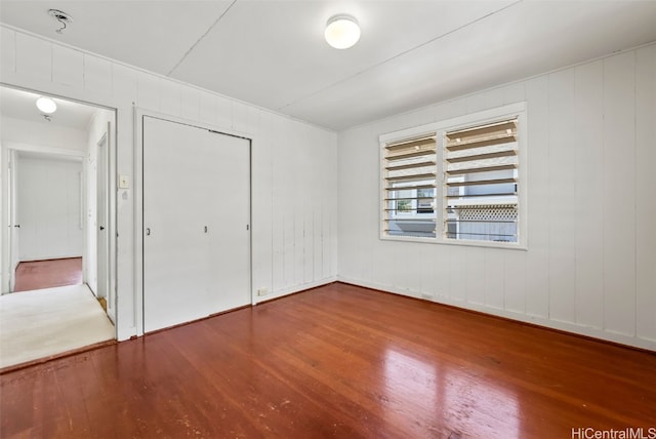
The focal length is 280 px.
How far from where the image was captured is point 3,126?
408 centimetres

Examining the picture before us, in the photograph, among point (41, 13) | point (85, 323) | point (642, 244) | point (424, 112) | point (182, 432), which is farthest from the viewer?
point (424, 112)

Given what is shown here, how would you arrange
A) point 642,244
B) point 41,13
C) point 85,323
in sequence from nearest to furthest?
point 41,13
point 642,244
point 85,323

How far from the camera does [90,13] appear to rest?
1.96 metres

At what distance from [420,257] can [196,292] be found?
9.24ft

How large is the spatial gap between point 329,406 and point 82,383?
1.75 metres

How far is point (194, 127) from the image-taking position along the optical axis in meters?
3.11

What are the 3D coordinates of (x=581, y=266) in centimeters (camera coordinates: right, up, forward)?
(239, -44, 266)

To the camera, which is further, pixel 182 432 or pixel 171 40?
pixel 171 40

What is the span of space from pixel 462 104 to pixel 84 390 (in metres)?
4.39

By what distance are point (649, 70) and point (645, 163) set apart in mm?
774

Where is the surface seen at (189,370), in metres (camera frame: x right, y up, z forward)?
(-1.05, -1.14, 2.13)

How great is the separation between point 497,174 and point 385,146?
1587 millimetres

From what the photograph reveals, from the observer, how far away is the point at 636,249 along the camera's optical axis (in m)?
2.42

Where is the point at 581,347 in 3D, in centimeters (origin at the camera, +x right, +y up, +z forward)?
(220, -111, 245)

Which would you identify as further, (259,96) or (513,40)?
(259,96)

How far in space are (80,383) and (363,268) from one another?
344 centimetres

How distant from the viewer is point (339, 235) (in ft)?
16.0

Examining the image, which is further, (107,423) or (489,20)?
(489,20)

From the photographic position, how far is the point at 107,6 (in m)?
1.89

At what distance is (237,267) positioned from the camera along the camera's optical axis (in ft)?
11.5

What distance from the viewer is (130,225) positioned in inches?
107

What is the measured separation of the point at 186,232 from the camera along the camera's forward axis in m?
3.06
